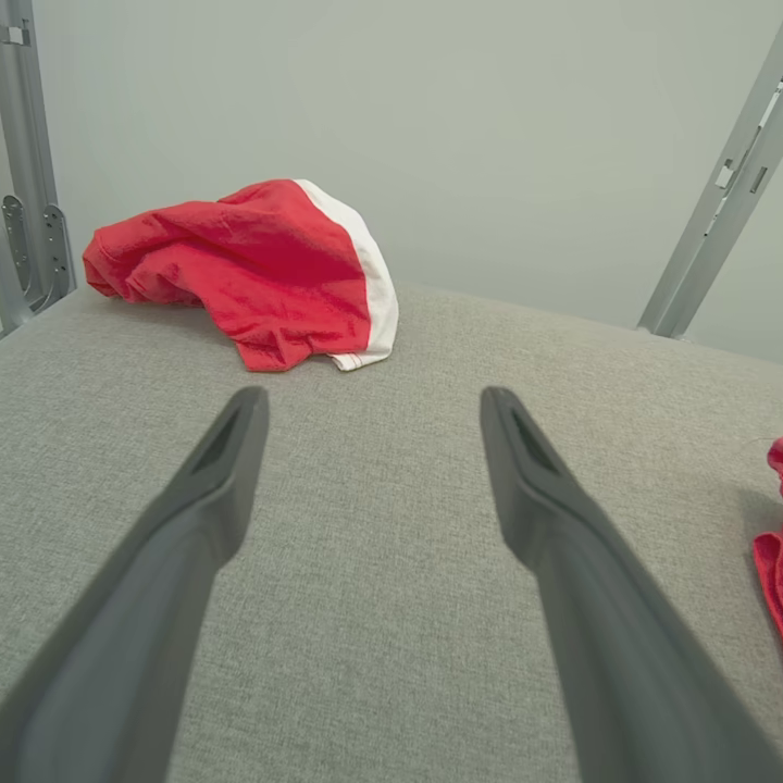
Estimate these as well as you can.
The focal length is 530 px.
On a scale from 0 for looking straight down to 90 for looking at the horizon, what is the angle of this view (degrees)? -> 50°
